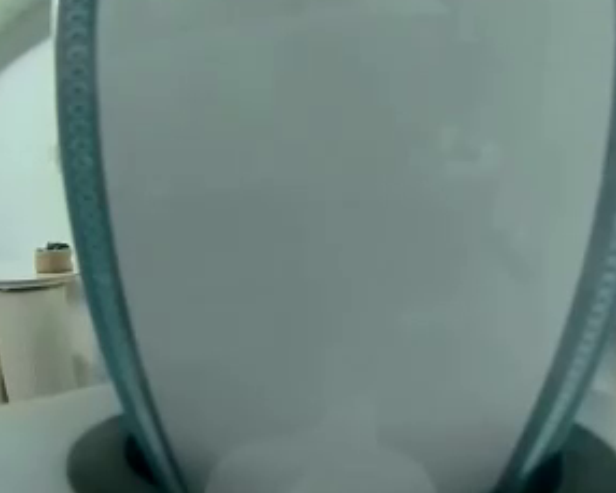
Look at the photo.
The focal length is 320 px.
<question>What's the 3D distance the spot at pixel 207,283 to the spot at pixel 500,431 in m? Digits only.</question>
<answer>0.075</answer>
<question>Tell me the distance from the camera to the spot at pixel 238,375. (in m) Digits only.</question>
<answer>0.066</answer>
<question>How far is the spot at pixel 259,205 from me, looking through this camera in m? Digits only.</question>
<answer>0.051</answer>
<question>Does the spot at pixel 235,405 lie beyond 0.089 meters of the camera?</question>
<answer>No</answer>
